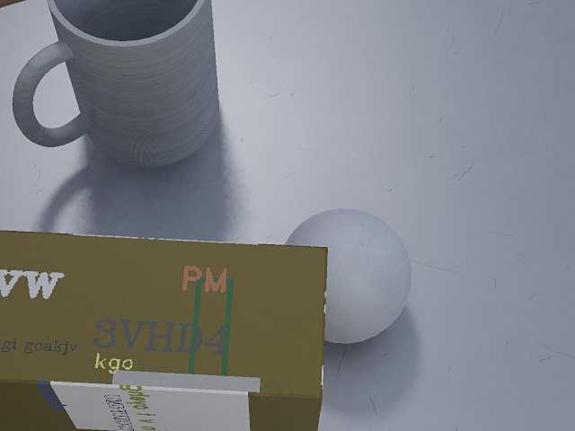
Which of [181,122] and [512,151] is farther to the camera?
[512,151]

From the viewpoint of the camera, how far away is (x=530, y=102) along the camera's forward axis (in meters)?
0.62

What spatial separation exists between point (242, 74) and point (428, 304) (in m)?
0.17

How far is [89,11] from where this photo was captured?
56.7 cm

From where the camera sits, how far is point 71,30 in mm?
494

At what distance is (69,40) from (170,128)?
0.08 m

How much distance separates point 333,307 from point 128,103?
14.6 cm

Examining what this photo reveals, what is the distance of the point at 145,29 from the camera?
603mm

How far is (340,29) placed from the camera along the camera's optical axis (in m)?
0.64

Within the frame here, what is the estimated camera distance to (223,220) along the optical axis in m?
0.58

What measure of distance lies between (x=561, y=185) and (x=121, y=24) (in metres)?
0.26

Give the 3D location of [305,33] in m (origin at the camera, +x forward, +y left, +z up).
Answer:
(0.635, -0.010, 0.108)

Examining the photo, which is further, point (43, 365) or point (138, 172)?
point (138, 172)

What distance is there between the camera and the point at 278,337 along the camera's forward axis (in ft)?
1.10

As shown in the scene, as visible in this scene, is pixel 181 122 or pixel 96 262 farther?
pixel 181 122

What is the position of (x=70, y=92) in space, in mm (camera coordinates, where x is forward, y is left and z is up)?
(614, 125, 71)

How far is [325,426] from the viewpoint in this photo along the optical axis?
0.53 metres
